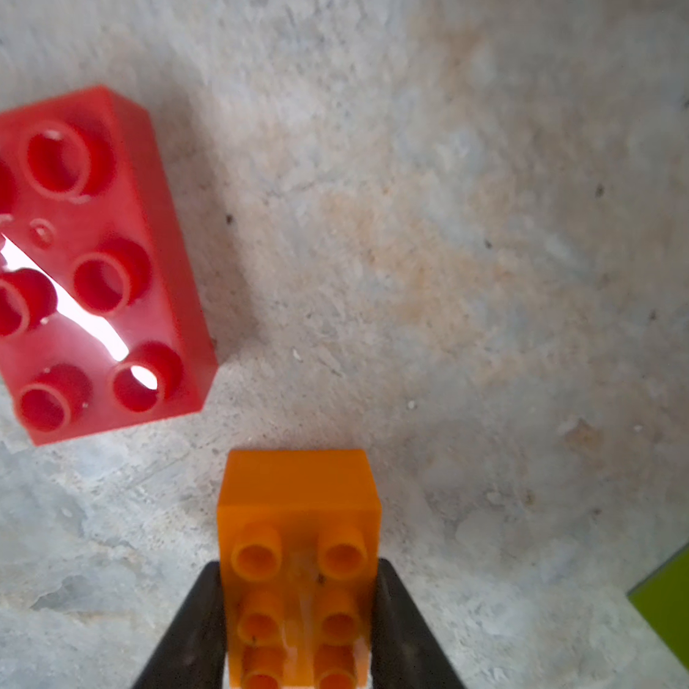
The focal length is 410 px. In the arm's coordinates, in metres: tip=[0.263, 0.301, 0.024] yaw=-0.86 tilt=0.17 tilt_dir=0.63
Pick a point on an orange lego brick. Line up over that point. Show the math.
Orange lego brick: pixel (296, 514)
Going straight down, the gripper lands at: (294, 577)
Error right in the picture: about 0.000 m
Error up in the picture: about 0.025 m
Picture right, in the arm's axes = (cos(yaw), sin(yaw)) = (cos(-0.86), sin(-0.86)) = (0.652, -0.758)
Picture up, in the arm's axes = (-sin(yaw), cos(yaw)) = (0.758, 0.652)
Move = error right * picture right + error up * picture up = 0.000 * (0.652, -0.758) + 0.025 * (0.758, 0.652) = (0.019, 0.016) m
New position = tip + move = (0.263, 0.301) + (0.019, 0.016) = (0.282, 0.317) m
Length of the move = sqrt(0.019^2 + 0.016^2) = 0.025 m
Lined up to begin with (within 0.02 m)? 0.025 >= 0.02, so no
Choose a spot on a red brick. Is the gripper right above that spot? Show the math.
Red brick: pixel (59, 267)
Going straight down, the gripper lands at: (294, 577)
Error right in the picture: about -0.037 m
Error up in the picture: about 0.067 m
Picture right, in the arm's axes = (cos(yaw), sin(yaw)) = (cos(-0.86), sin(-0.86)) = (0.652, -0.758)
Picture up, in the arm's axes = (-sin(yaw), cos(yaw)) = (0.758, 0.652)
Move = error right * picture right + error up * picture up = -0.037 * (0.652, -0.758) + 0.067 * (0.758, 0.652) = (0.027, 0.072) m
New position = tip + move = (0.263, 0.301) + (0.027, 0.072) = (0.290, 0.373) m
Length of the move = sqrt(0.027^2 + 0.072^2) = 0.077 m
Lined up (within 0.02 m)? 0.077 >= 0.02, so no
